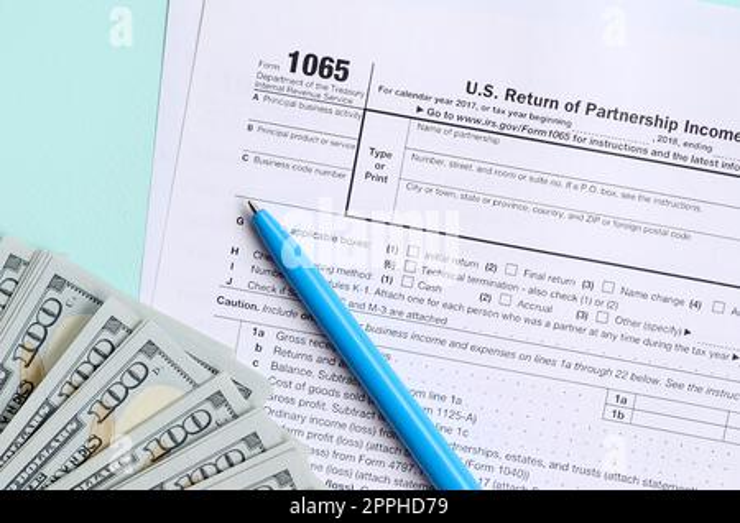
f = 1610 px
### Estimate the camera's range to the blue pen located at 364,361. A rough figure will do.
45 cm

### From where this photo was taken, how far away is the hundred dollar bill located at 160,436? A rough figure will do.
45 cm

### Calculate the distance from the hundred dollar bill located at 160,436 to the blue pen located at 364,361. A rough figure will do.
6 cm

